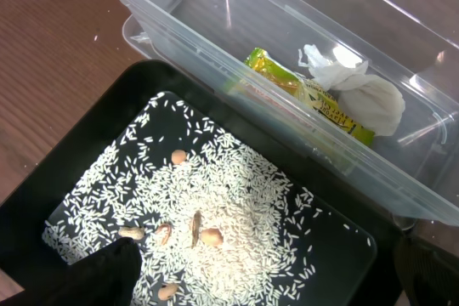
Query: Give the along-axis distance from the fingertip plane to the black tray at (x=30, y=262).
A. 8.0 cm
B. 1.9 cm
C. 3.9 cm
D. 16.5 cm
Result: A.
Query: If the end effector should aim straight at the black tray, what in-plane move is needed?
A. right 17.9 cm / down 9.5 cm
B. left 17.9 cm / down 9.5 cm
C. left 17.9 cm / up 9.5 cm
D. right 17.9 cm / up 9.5 cm
Result: B.
